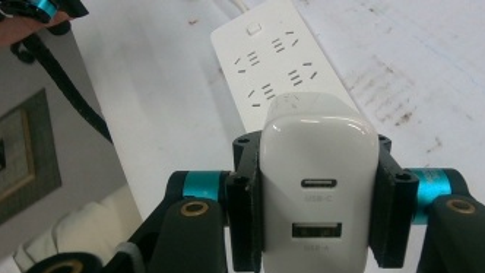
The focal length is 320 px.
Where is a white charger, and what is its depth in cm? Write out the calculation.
Position in the image: (317, 197)
Endpoints: (263, 190), (371, 190)
Size in pixels = 371 − 263 = 108 px
Actual size ≈ 3.1 cm
Distance = focal length × actual size / size in pixels = 320 × 3.1 / 108 = 9.2 cm
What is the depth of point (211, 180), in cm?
8.9
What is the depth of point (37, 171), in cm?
139.5
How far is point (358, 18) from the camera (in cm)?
30.9
